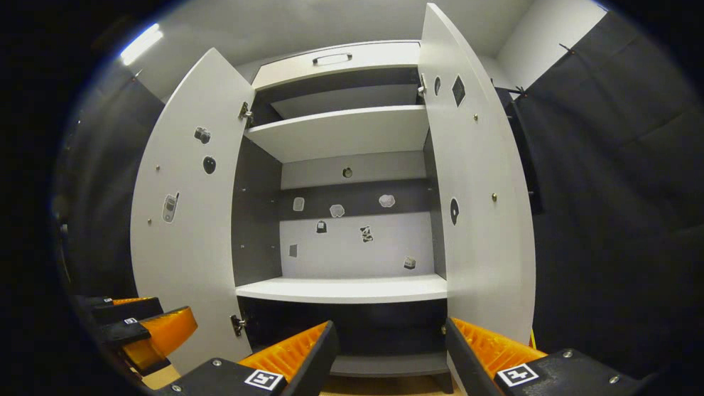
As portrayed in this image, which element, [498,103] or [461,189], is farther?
[461,189]

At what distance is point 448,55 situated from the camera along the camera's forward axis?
0.257 meters

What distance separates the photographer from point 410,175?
0.726 m

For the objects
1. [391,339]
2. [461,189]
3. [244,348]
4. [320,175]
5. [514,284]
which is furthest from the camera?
[320,175]

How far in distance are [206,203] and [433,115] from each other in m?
0.489

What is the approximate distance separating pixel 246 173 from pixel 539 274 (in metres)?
1.149

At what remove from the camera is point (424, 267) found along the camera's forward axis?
644 millimetres

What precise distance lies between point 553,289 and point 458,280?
0.724 metres

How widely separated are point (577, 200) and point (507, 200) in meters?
0.797

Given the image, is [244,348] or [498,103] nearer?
[498,103]

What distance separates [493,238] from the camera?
7.43 inches

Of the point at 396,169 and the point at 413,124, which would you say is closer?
the point at 413,124

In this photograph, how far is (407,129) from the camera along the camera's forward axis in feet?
1.953

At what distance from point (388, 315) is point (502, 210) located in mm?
555

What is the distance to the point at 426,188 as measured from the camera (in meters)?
0.704

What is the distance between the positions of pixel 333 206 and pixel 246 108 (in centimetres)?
44.4

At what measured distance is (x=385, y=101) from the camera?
0.680m

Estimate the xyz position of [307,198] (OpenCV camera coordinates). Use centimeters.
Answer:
(-15.5, -0.1, 77.3)

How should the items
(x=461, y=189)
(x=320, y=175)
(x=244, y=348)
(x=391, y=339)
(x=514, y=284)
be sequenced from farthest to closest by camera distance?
(x=320, y=175)
(x=391, y=339)
(x=244, y=348)
(x=461, y=189)
(x=514, y=284)

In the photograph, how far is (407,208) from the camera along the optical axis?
700 mm

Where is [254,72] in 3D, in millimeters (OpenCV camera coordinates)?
(-335, -463, 585)

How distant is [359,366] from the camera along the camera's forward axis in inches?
13.69

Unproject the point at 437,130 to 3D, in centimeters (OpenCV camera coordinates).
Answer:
(15.9, -15.0, 39.4)
